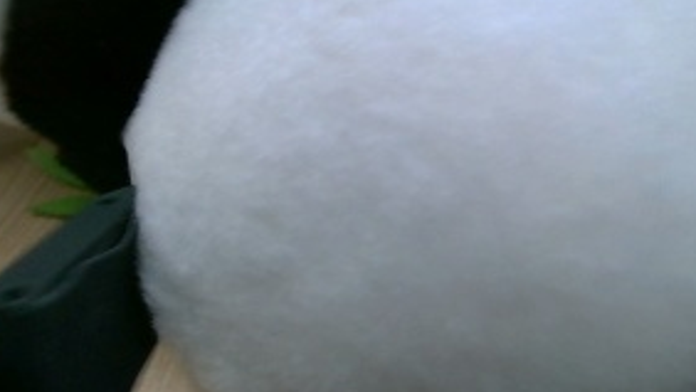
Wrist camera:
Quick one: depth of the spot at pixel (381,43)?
Looks like 2.4 inches.
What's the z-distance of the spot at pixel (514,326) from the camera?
That's 2.3 inches.
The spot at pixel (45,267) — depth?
That's 2.7 inches.
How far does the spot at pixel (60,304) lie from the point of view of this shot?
It's roughly 2.5 inches from the lens.
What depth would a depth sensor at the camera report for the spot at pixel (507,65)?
Close to 2.2 inches.
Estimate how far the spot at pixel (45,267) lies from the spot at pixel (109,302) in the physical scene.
roughly 0.4 inches
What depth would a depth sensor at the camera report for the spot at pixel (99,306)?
About 2.8 inches.
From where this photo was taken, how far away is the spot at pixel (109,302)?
Looks like 2.9 inches.
